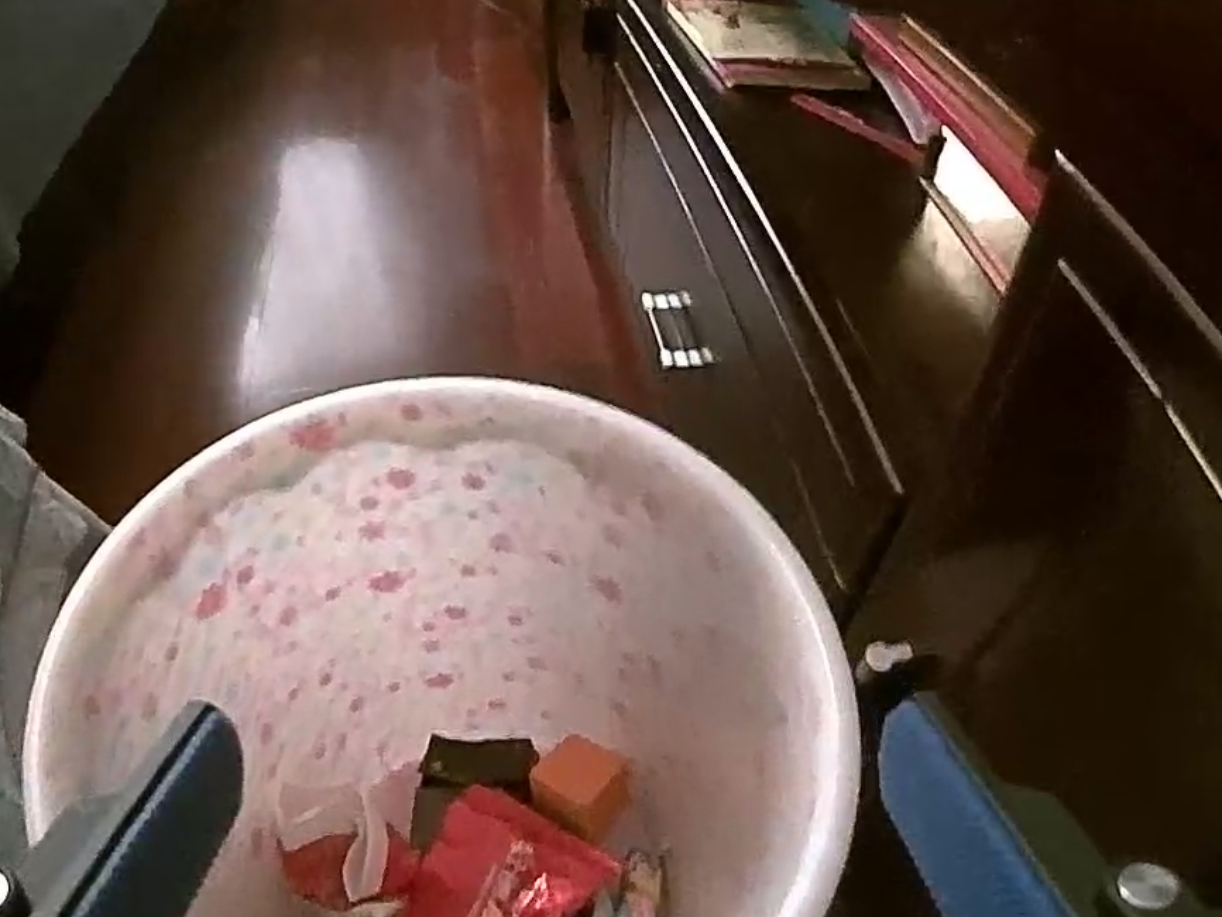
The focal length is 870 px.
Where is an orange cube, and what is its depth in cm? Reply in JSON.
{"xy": [582, 789], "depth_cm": 39.7}
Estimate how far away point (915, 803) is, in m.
0.10
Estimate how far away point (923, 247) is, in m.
0.45
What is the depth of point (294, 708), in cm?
33.8
